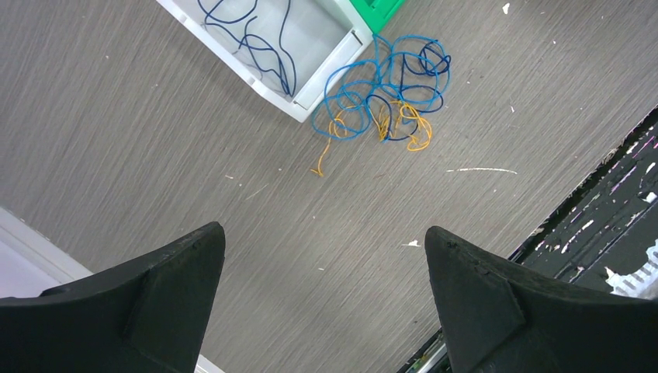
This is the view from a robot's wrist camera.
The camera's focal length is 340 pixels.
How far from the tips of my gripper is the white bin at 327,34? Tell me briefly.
The distance from the fingertips to the white bin at 327,34 is 30.2 centimeters.
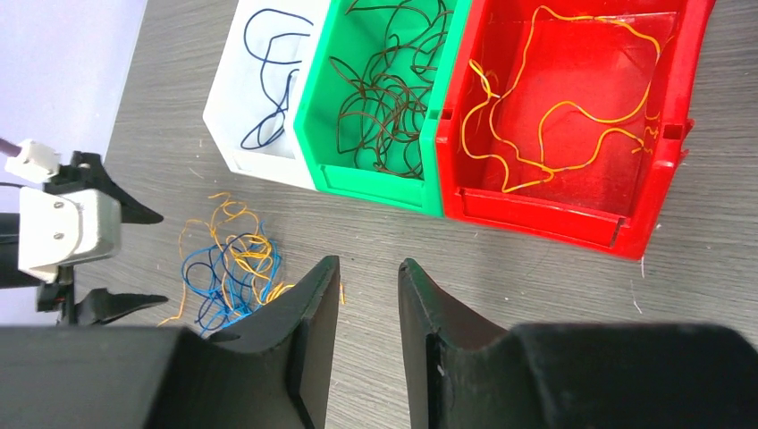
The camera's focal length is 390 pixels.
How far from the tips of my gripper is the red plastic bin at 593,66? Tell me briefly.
The distance from the fingertips to the red plastic bin at 593,66 is 23.4 centimeters.
